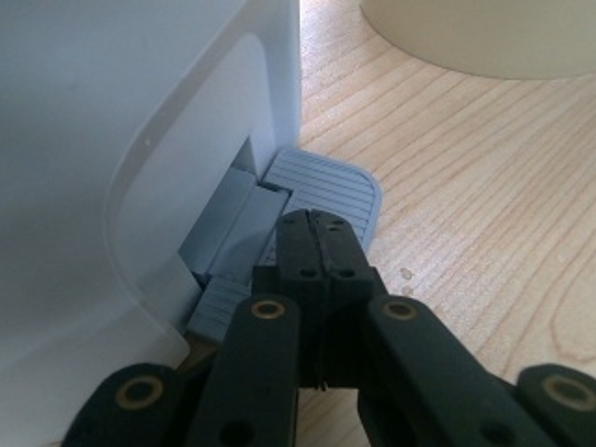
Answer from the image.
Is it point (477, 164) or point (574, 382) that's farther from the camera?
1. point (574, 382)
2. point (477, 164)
2. point (477, 164)
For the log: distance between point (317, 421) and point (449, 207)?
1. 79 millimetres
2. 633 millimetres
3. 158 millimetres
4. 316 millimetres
1. 79 millimetres
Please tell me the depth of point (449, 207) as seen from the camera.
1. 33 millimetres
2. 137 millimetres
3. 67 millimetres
2. 137 millimetres
